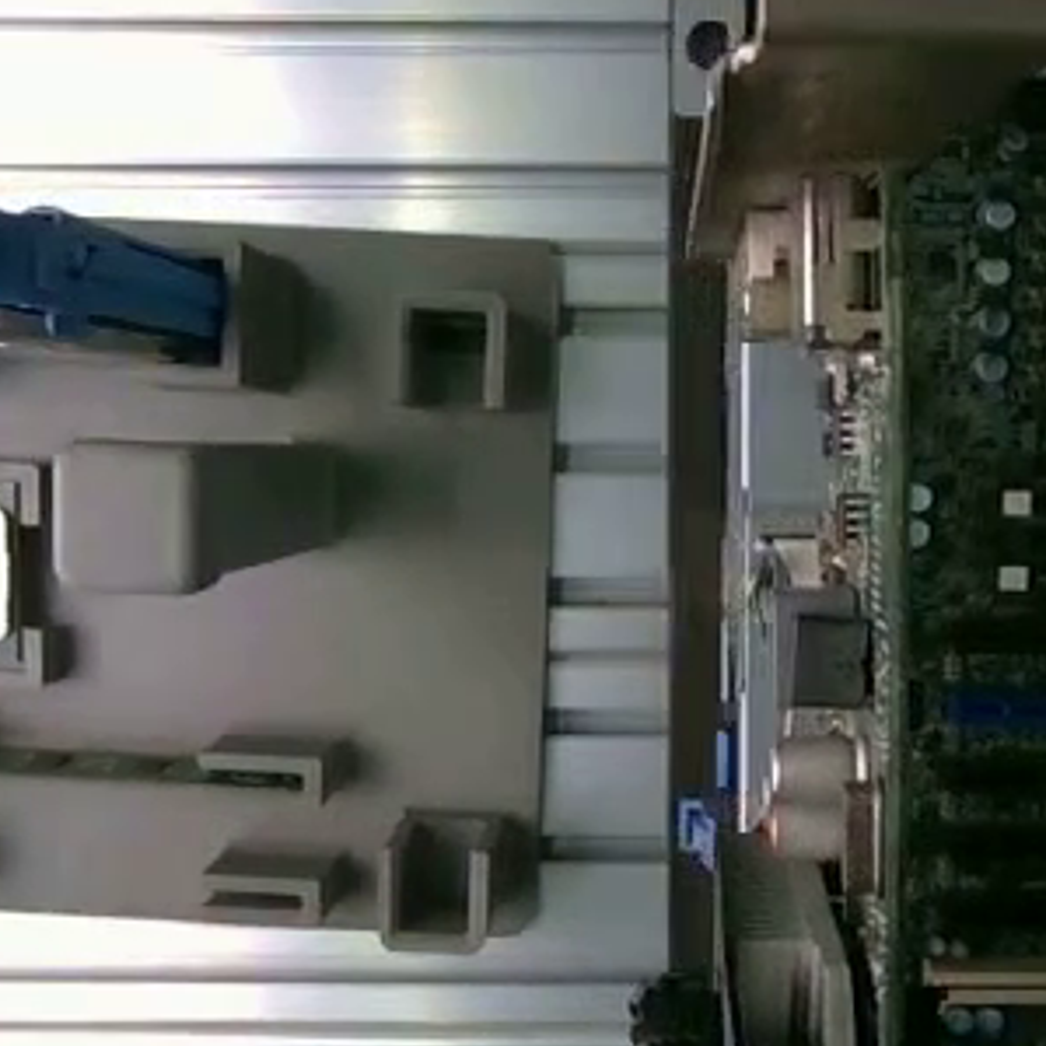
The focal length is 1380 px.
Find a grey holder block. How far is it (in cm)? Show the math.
Position in the image: (152, 516)
Edges: (195, 446), (195, 589)
Apparent size = 589 - 446 = 143 px
Physical size: about 2.8 cm
Depth = focal length * physical size / apparent size = 1380 * 2.8 / 143 = 27.0 cm
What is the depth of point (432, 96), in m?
0.391
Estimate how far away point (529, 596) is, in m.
0.409
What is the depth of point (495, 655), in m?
0.411
